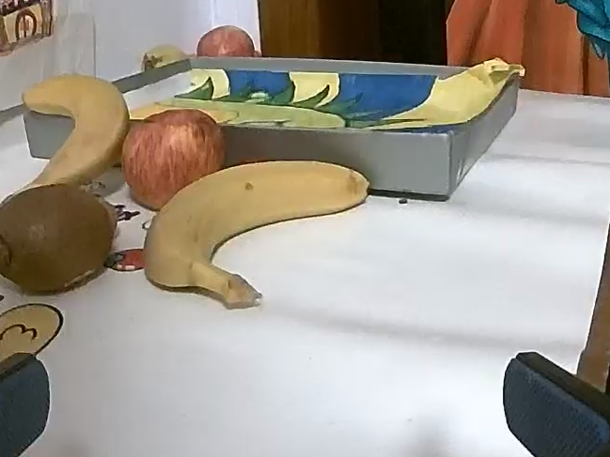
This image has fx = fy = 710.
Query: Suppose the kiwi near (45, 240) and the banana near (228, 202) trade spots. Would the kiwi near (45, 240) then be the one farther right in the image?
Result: yes
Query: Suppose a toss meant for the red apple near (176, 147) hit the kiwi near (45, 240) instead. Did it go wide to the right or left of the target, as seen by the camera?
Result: left
